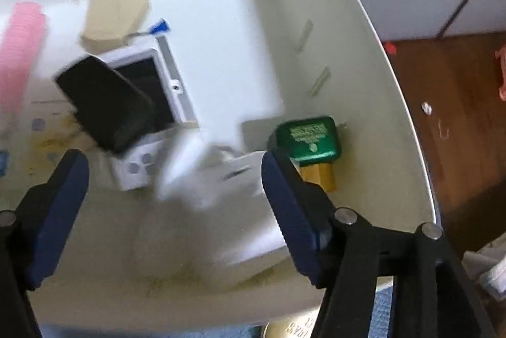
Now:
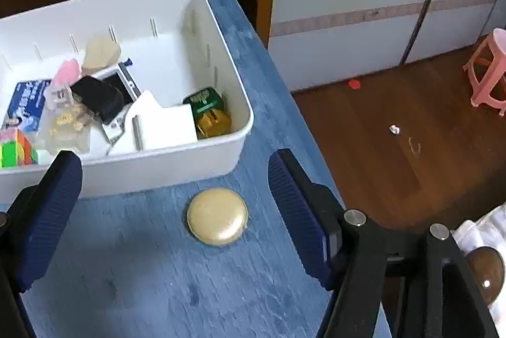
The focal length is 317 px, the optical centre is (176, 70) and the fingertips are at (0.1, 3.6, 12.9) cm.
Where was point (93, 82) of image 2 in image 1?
[100, 76]
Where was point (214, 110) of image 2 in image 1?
[334, 160]
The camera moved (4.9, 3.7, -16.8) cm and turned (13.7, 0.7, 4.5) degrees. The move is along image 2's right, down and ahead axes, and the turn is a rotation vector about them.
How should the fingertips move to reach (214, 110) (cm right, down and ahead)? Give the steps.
Same point in image 1: (334, 160)
Lens distortion: too large to triangulate
Estimated depth ≈ 30.5 cm
Right of the camera = (x − centre x) × depth / focal length = (214 − 176) × 30.5 / 317 = 3.7 cm
Down from the camera = (y − centre y) × depth / focal length = (110 − 70) × 30.5 / 317 = 3.8 cm
Offset = (right, down, depth) − fingertips = (3.7, 3.8, 30.5) − (0.1, 3.6, 12.9) = (3.6, 0.2, 17.6) cm
Is that point where the fingertips would close? no
